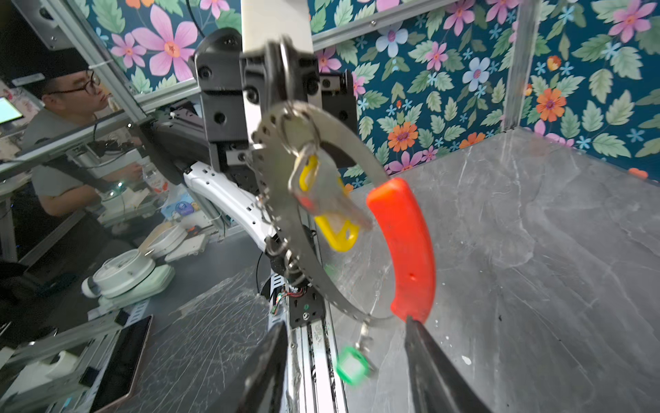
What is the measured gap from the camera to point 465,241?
0.492m

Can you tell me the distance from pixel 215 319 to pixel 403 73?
2.460ft

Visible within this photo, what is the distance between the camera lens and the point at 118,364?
472 mm

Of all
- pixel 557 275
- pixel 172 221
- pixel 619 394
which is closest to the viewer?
pixel 619 394

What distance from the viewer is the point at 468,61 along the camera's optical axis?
2.242 feet

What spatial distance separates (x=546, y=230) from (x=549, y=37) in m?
0.507

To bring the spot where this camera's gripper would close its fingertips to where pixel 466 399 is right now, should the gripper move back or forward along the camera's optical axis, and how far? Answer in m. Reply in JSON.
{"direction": "back", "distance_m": 0.035}

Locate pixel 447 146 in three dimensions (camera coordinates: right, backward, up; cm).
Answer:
(35.5, -81.7, 17.2)

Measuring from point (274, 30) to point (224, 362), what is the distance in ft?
1.677

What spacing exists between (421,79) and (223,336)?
2.568ft

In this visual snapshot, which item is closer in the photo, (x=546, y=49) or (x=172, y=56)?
(x=172, y=56)

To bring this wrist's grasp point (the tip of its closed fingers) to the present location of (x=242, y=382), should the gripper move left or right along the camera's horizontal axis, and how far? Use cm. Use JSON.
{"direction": "left", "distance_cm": 2.7}

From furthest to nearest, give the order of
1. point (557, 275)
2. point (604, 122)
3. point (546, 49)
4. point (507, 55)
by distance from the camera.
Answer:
point (507, 55)
point (546, 49)
point (604, 122)
point (557, 275)

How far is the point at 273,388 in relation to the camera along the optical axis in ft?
0.261

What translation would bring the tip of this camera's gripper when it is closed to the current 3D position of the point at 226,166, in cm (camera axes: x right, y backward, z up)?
(-8.1, -6.4, 7.2)

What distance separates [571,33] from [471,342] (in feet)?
2.336

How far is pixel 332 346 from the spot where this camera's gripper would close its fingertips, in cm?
36.9

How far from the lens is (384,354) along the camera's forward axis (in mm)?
378

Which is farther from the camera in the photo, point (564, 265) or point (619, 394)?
point (564, 265)

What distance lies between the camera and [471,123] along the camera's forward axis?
0.791m

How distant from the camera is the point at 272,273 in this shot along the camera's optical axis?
56.2 centimetres

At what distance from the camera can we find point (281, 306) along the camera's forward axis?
486mm

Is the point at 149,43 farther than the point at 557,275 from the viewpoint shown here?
Yes

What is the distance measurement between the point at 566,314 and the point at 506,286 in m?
0.080

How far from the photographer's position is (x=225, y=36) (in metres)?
0.211

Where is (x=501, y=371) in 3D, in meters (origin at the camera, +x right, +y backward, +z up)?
(0.217, -0.325, -0.226)

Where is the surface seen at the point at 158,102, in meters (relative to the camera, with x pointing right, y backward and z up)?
(-0.435, -0.538, 0.210)
